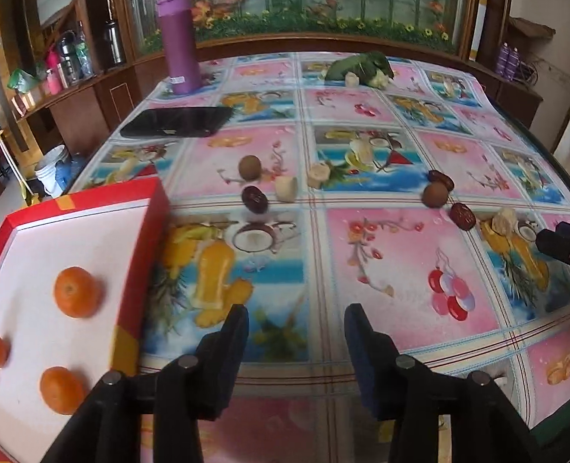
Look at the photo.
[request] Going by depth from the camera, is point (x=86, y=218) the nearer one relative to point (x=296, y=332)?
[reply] no
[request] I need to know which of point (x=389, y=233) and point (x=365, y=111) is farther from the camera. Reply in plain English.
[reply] My answer is point (x=365, y=111).
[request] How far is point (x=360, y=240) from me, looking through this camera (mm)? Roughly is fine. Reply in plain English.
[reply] Around 200 mm.
